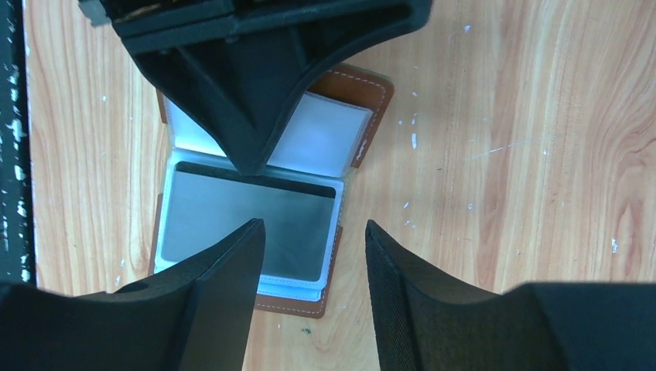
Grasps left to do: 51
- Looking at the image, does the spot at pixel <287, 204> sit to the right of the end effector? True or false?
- False
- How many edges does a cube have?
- A cube has 12 edges.
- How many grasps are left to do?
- 51 grasps
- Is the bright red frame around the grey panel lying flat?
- The frame is pale blue, not red.
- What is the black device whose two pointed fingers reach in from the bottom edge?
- Gripper
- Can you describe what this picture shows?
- A flat brown item with stitched edges and a pale blue frame around a grey panel lies on a wood-grain surface, with black gripper parts at the top and bottom.
